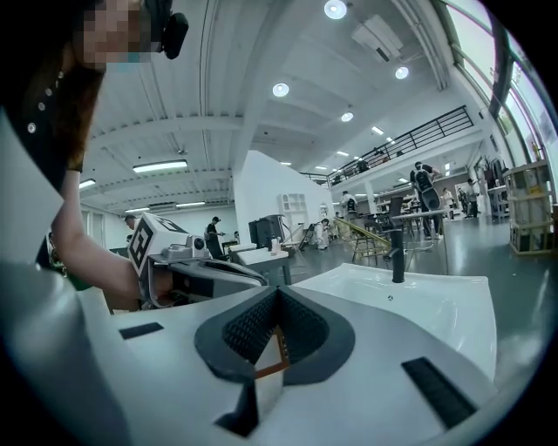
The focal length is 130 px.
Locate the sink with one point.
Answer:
(410, 300)

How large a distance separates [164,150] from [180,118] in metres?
0.961

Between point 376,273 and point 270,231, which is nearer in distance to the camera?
point 376,273

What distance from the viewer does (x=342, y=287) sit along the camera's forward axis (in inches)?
17.05

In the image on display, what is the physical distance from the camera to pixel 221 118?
1650 millimetres

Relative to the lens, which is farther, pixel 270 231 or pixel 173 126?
pixel 270 231

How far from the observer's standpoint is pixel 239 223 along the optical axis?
3144 mm

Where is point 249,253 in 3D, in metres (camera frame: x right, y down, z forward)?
(-0.330, 0.371, 1.492)

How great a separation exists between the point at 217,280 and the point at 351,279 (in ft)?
1.727

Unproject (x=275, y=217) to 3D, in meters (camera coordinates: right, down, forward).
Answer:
(-0.069, -0.106, 2.933)

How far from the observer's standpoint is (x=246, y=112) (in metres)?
1.520

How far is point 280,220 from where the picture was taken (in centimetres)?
300.1

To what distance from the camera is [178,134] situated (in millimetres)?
1714

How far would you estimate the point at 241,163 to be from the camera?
2817mm

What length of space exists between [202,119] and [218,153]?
1.104m

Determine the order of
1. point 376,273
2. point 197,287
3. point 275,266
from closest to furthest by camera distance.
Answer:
1. point 197,287
2. point 376,273
3. point 275,266

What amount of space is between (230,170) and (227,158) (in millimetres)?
632

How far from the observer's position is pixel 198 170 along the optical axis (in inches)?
122.63
